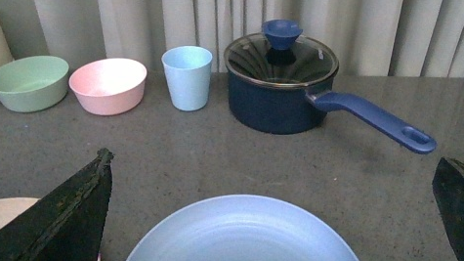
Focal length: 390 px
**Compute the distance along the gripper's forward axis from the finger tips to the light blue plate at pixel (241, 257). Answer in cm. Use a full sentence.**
Depth-wise, along the approach, the light blue plate at pixel (241, 257) lies in front of the fingers by 17.0 centimeters.

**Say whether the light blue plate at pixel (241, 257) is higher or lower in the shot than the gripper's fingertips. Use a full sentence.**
The light blue plate at pixel (241, 257) is lower in the shot.

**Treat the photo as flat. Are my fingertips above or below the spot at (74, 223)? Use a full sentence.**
In the photo, the fingertips are above the spot at (74, 223).

